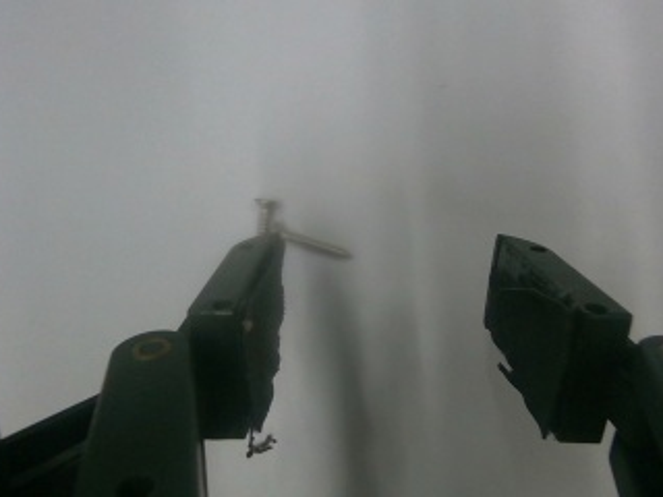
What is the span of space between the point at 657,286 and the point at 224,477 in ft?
0.481

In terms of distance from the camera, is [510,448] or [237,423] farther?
[510,448]

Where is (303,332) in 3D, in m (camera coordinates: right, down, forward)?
(-0.008, 0.025, 0.136)

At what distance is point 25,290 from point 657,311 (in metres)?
0.193

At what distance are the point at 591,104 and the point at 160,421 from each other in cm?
14.9

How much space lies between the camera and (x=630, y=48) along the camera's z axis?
0.140 metres

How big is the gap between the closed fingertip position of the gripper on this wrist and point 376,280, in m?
0.025

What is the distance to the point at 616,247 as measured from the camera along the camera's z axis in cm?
13.9

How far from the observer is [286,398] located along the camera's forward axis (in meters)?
0.136

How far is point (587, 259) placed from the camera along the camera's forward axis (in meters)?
0.139

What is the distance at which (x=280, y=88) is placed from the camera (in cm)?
13.6

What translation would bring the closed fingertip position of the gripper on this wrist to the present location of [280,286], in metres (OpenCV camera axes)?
(-0.022, 0.002, -0.014)

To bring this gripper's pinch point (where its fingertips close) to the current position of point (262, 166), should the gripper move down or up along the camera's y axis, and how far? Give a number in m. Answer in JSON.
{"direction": "up", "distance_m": 0.031}

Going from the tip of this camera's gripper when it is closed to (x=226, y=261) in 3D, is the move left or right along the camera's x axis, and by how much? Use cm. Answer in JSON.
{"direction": "left", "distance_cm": 3.1}

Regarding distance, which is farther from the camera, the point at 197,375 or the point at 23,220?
the point at 23,220

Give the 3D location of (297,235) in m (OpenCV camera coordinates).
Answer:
(-0.010, -0.004, 0.136)

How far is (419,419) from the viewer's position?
137 millimetres

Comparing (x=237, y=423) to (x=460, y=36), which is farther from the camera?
(x=460, y=36)

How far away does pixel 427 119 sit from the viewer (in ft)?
0.452

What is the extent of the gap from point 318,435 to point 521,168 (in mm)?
103

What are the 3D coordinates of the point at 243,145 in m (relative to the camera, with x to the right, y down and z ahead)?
(-0.026, -0.031, 0.135)

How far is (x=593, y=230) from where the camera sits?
0.456 feet

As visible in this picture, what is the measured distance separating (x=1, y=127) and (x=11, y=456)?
0.111 metres

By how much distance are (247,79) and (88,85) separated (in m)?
0.047

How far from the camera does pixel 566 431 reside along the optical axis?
72 millimetres
